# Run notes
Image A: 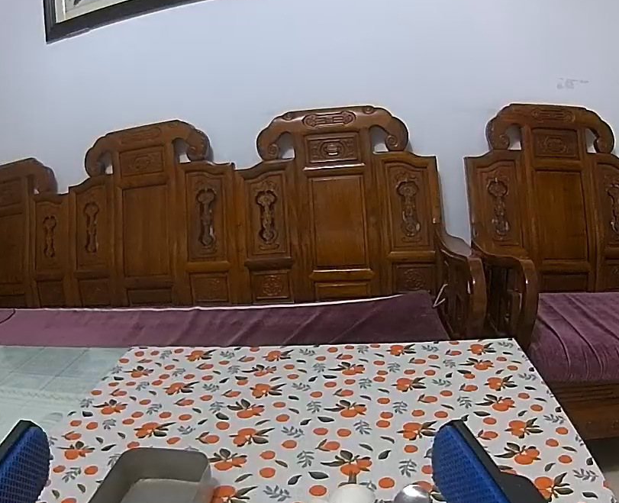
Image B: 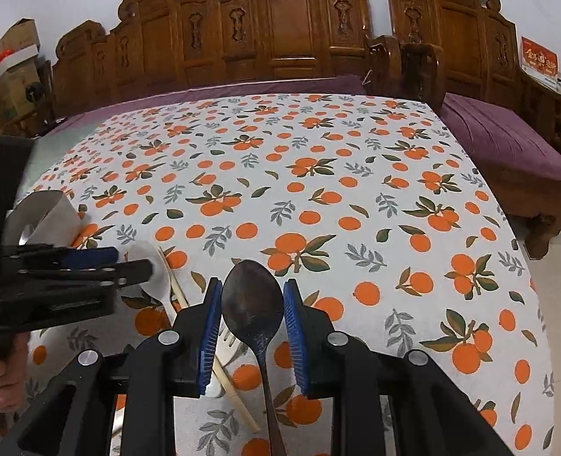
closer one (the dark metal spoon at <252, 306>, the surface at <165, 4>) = the dark metal spoon at <252, 306>
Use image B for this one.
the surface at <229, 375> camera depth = 0.16 m
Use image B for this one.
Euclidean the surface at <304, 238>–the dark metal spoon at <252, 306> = 0.14 m
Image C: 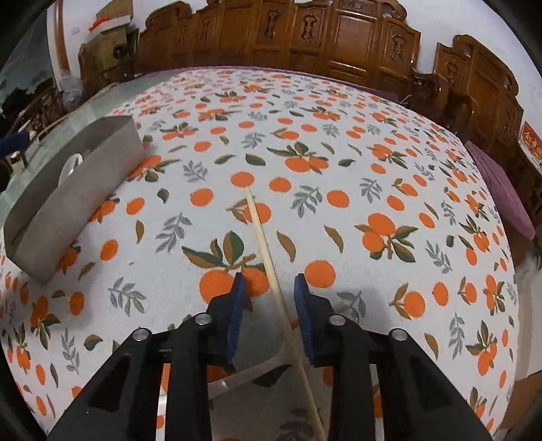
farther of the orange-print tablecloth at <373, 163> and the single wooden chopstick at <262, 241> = the orange-print tablecloth
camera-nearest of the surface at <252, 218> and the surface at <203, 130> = the surface at <252, 218>
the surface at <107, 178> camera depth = 0.16 m
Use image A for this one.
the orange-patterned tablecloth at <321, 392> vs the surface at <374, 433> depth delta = 0.13 m
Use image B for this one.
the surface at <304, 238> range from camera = 0.24 m
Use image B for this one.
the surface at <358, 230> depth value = 0.24 m
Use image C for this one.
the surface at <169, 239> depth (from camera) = 0.15 m
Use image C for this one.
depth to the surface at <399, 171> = 0.21 m
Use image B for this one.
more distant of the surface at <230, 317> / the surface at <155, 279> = the surface at <155, 279>
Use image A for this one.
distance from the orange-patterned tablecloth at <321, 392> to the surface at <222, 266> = 0.94 m
